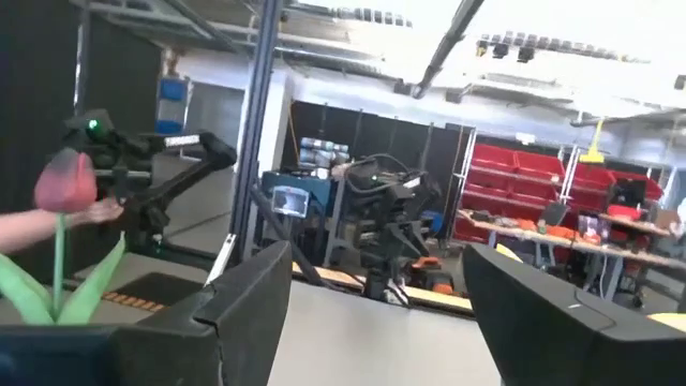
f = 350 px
gripper advance to level with the broad green leaf at <25, 293> - 10 centimetres
vertical error from the gripper axis to the broad green leaf at <25, 293>, wrist view - 9 centimetres down
the broad green leaf at <25, 293> left/right of gripper - left
